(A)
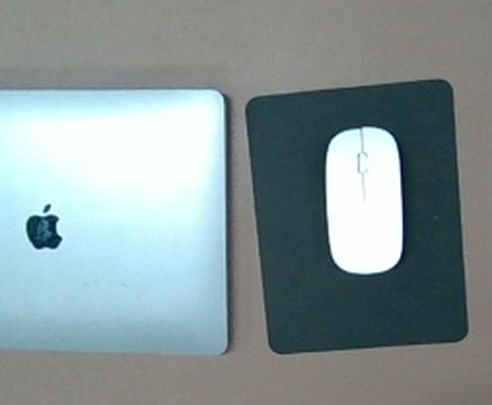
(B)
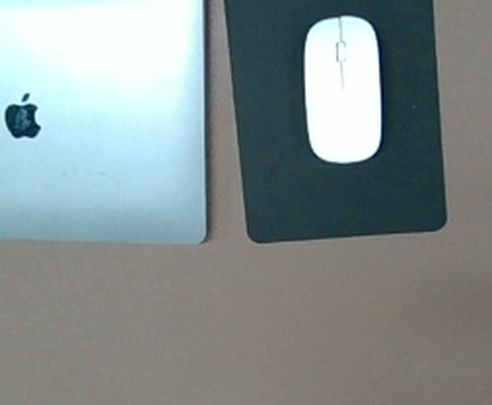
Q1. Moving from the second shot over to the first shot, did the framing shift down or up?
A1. Up.

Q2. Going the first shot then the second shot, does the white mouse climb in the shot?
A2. Yes.

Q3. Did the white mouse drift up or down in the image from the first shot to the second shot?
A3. Up.

